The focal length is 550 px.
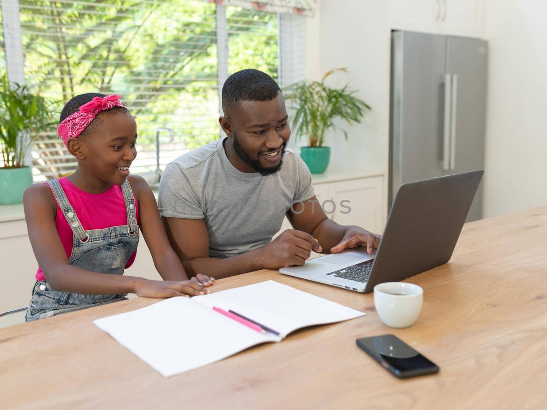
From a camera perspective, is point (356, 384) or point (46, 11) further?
point (46, 11)

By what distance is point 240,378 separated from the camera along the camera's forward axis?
0.77m

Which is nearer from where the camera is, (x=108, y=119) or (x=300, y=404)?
(x=300, y=404)

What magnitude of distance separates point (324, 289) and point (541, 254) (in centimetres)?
65

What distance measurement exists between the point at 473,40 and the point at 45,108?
271 cm

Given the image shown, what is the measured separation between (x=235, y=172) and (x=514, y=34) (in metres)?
2.76

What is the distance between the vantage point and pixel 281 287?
1170mm

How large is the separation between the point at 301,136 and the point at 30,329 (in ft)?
9.31

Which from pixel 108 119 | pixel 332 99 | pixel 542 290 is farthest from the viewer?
pixel 332 99

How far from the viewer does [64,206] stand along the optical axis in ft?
4.56

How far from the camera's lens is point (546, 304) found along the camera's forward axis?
1.07m

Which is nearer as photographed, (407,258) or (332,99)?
(407,258)

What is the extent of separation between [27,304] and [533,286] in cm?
187

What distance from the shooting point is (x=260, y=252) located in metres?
1.38

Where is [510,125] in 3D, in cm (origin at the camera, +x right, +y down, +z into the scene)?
(159, -53, 370)

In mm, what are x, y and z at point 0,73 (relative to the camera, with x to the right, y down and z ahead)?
(-1309, -631, 2590)

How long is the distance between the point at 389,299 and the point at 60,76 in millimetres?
2369

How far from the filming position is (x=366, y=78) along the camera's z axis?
3383 mm

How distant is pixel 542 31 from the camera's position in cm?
344

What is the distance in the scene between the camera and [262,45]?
11.7 ft

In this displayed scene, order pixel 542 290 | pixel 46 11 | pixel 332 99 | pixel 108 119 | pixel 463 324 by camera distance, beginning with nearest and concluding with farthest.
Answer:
pixel 463 324 → pixel 542 290 → pixel 108 119 → pixel 46 11 → pixel 332 99

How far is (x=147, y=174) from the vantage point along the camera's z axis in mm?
3121

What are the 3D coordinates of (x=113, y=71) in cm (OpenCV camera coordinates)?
(-86, -72, 294)
